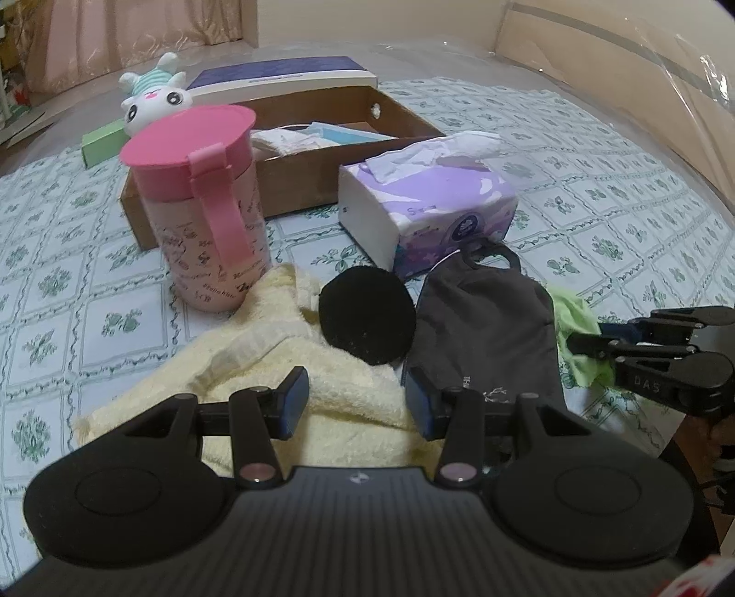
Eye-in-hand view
[request] How far do you reckon pixel <383, 453> is from the plush toy @ <156, 99>?
[reply] 55.8 centimetres.
[request] In three-dimensional space, how far apart are the pink lidded cup @ <207, 202> and the purple tissue pack @ <432, 207>?
[reply] 15.8 centimetres.
[request] What distance is the purple tissue pack @ <432, 207> from the camera at?
[reply] 24.7 centimetres.
[request] Is the brown open box @ <294, 175> in excess of 70 centimetres from the lens?
[reply] No.
[request] Estimate the camera's range to the pink lidded cup @ <207, 202>.
[reply] 17.8 centimetres.
[request] Give me the difference in range between the blue-white box @ <285, 76> and the plush toy @ <156, 99>, the first being farther.
[reply] 12.2 centimetres.
[request] Is pixel <183, 137> out past 24 centimetres from the camera?
[reply] No.
[request] Would you say pixel <520, 531> is behind the green box @ <104, 143>, depth-wise, from the camera's view?
[reply] No.
